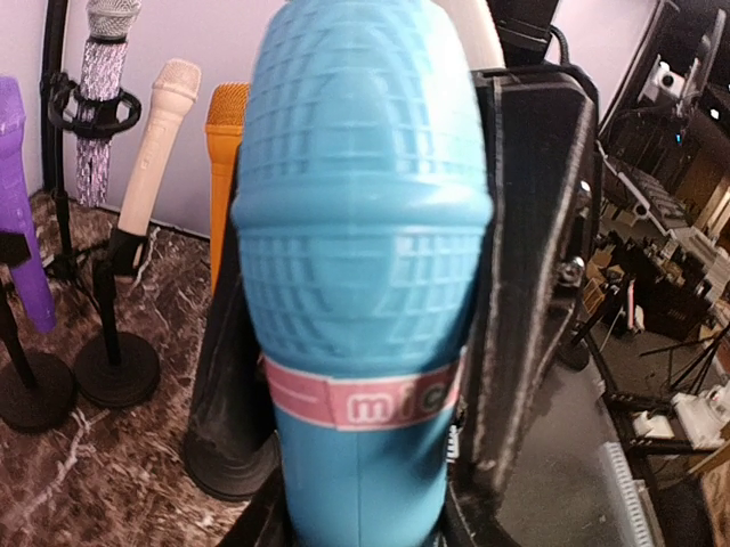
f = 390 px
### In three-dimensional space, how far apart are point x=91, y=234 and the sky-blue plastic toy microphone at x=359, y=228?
Straight line: 0.695 m.

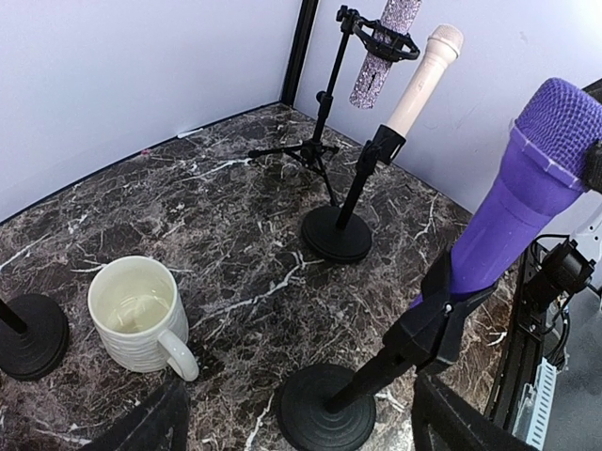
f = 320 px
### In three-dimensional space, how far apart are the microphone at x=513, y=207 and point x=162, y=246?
Straight line: 0.409 m.

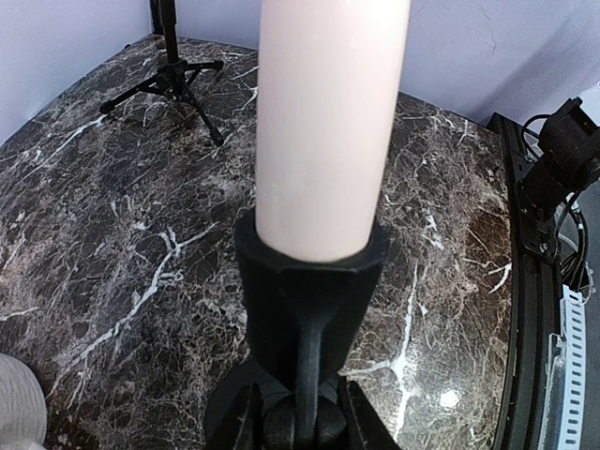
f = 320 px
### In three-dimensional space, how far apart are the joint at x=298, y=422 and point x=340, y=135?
Straight line: 0.065 m.

